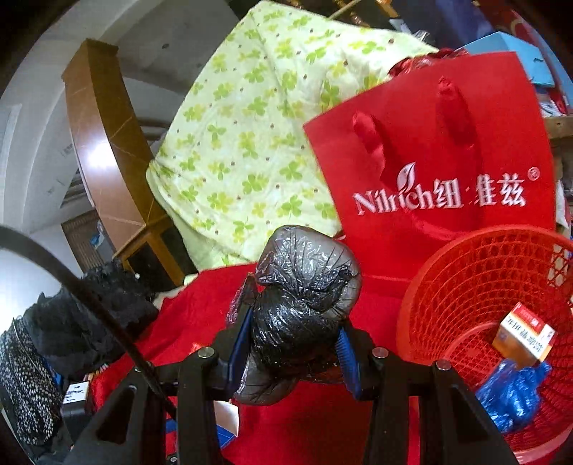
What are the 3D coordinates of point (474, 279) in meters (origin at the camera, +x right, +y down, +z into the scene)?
(0.221, 0.033, 0.193)

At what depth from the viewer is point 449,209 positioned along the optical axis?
219mm

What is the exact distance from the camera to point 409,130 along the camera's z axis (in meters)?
0.202

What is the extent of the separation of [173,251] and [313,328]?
3.962ft

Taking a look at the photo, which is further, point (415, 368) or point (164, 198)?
point (164, 198)

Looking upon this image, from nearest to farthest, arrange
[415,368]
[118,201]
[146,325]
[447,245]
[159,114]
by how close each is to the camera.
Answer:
[415,368], [447,245], [146,325], [118,201], [159,114]

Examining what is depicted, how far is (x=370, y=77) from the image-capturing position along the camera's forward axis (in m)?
0.397

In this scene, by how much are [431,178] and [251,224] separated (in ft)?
2.786

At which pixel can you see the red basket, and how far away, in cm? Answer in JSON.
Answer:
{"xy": [466, 286], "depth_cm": 19.7}

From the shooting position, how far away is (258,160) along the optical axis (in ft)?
3.191

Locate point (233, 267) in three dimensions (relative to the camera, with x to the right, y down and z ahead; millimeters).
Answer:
(-217, 59, 822)

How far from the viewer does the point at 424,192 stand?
0.780ft

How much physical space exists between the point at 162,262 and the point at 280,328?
1184 mm

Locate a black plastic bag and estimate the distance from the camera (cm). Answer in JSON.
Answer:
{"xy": [304, 286], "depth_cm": 9.9}

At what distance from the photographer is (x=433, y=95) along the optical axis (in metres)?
0.152

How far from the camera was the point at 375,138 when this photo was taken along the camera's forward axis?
230 mm

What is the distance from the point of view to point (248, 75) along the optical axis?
2.708ft

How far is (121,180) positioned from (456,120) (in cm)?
134.3

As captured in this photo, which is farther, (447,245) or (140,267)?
(140,267)
